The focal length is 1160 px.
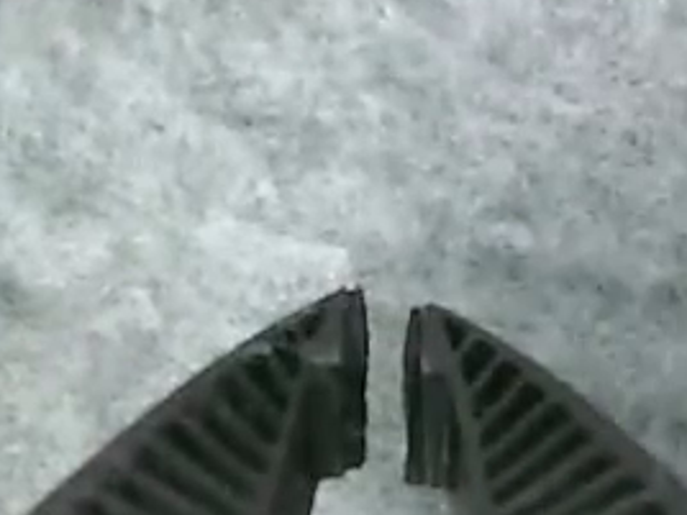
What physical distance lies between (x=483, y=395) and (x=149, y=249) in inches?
2.06

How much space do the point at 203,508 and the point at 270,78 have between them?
63 mm

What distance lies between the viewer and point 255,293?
146mm

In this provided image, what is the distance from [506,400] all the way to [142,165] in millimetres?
59

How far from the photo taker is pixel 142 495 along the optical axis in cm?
10.0

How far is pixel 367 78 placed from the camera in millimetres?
144

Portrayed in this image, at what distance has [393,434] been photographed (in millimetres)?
143

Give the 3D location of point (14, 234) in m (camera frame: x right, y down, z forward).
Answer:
(-0.040, -0.003, 0.148)

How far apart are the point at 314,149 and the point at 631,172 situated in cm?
4.0

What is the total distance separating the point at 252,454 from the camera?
0.349 feet

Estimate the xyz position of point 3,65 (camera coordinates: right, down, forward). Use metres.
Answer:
(-0.042, -0.024, 0.148)

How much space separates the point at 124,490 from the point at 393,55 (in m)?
0.067

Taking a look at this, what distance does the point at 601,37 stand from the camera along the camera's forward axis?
141mm

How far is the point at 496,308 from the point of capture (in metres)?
0.143

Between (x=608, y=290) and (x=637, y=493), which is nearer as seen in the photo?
(x=637, y=493)

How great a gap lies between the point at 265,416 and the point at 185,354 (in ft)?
0.123

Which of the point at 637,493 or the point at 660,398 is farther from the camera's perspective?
the point at 660,398

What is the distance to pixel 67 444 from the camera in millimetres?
148

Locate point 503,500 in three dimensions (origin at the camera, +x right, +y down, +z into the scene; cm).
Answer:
(1.4, 2.1, 10.1)

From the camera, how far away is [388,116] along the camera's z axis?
5.66 inches

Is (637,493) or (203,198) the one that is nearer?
(637,493)
